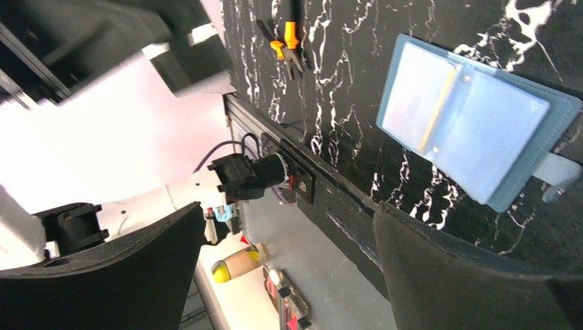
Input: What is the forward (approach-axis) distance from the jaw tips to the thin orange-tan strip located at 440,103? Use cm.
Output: 13.2 cm
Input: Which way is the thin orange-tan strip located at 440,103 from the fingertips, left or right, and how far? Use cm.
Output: right 13.7 cm
